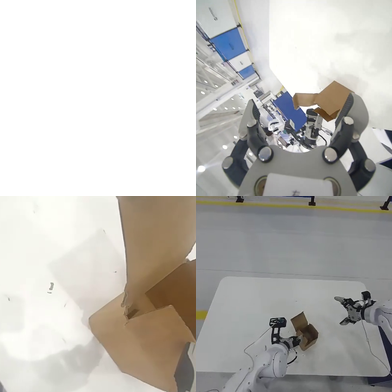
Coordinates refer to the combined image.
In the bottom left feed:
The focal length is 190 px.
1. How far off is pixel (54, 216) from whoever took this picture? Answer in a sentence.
From where the picture was taken, pixel (54, 216) is about 8.7 in away.
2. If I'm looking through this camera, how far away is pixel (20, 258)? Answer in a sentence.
The picture puts pixel (20, 258) at a depth of 7.9 in.
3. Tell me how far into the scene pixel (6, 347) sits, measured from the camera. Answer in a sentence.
The picture puts pixel (6, 347) at a depth of 7.0 in.
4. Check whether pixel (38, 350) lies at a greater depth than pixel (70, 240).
no
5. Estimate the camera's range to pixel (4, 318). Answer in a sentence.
The camera sees pixel (4, 318) at a depth of 7.2 in.
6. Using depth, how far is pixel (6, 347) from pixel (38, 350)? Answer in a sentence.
The 3D distance between pixel (6, 347) and pixel (38, 350) comes to 1.2 in.
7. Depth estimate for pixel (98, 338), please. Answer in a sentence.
The distance between the camera and pixel (98, 338) comes out to 8.1 in.
